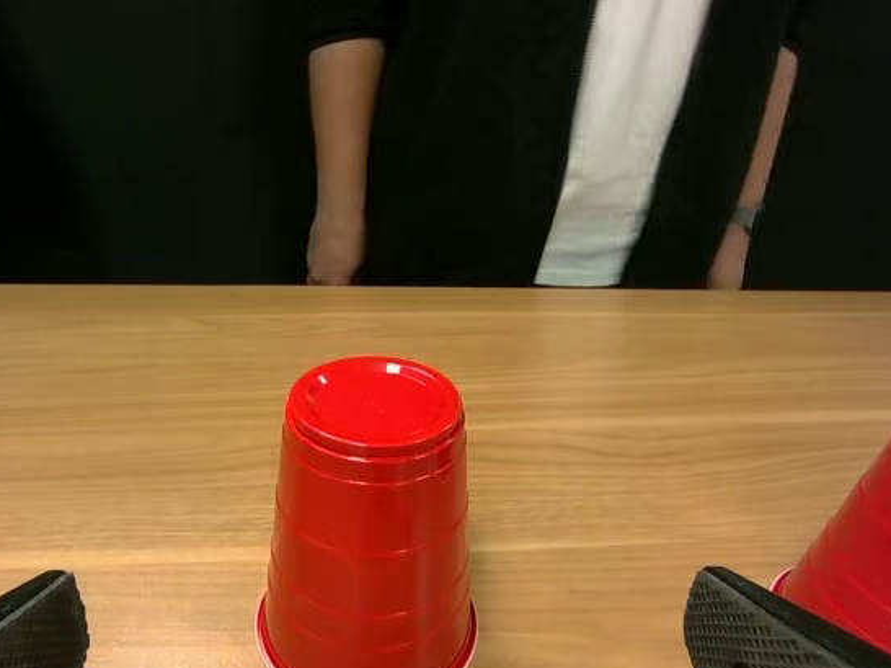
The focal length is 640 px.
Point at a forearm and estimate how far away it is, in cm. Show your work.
Location: (346, 66)
Edges: (346, 41), (346, 216)
Apparent span = 216 - 41 = 175 px
Actual span: about 15.9 cm
Depth = focal length * actual span / apparent span = 640 * 15.9 / 175 = 58.1 cm
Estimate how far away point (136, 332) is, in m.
0.510
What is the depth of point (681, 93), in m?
0.611
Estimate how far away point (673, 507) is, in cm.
35.1
